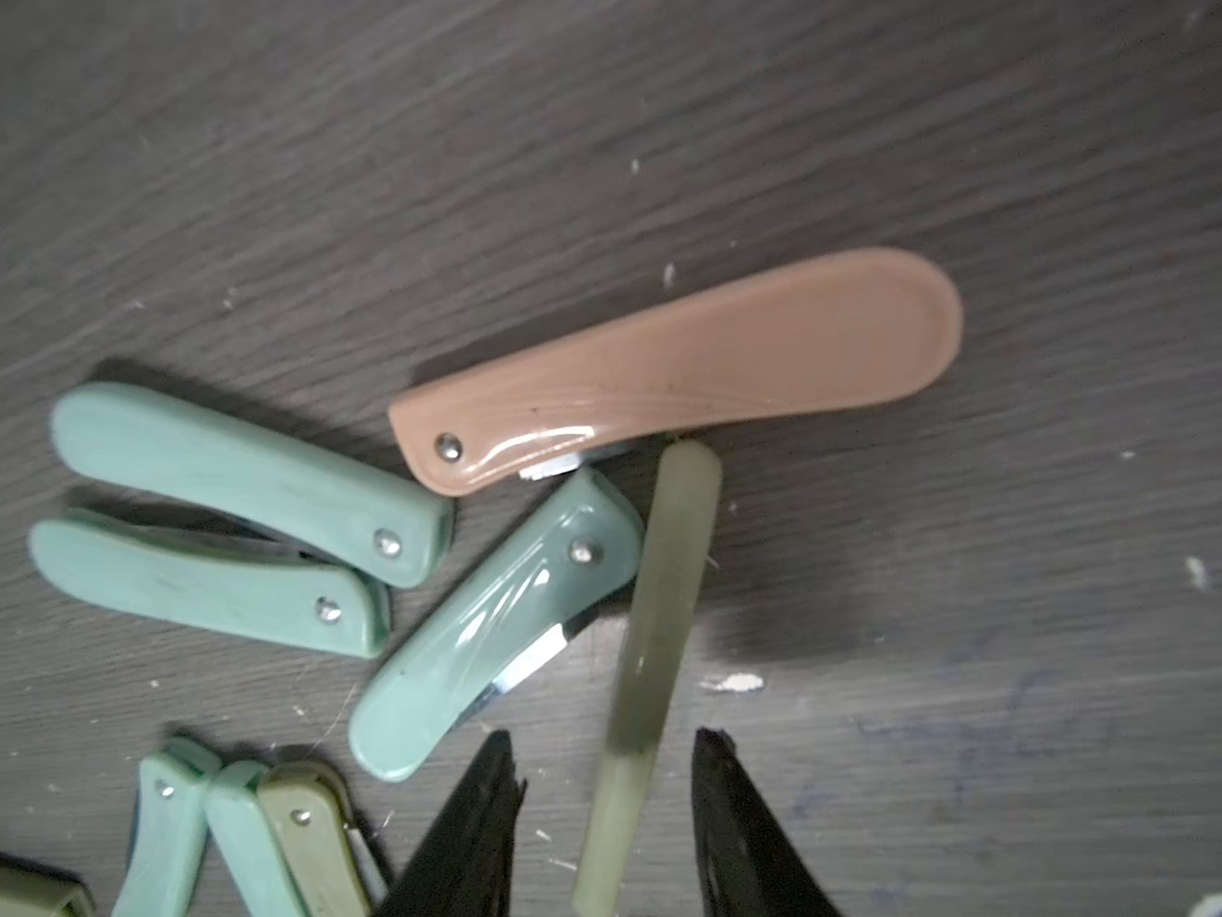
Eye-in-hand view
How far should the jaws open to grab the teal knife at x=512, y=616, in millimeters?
Close to 25 millimeters.
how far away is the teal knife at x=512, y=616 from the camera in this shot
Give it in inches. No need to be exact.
4 inches.
